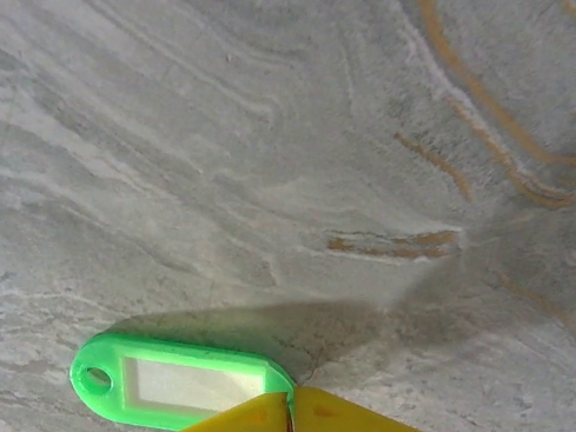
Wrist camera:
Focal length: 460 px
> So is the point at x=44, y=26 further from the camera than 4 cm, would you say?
Yes
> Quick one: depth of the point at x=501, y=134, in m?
Approx. 0.075 m
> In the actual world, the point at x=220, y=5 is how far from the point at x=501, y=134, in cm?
Approx. 4.8 cm
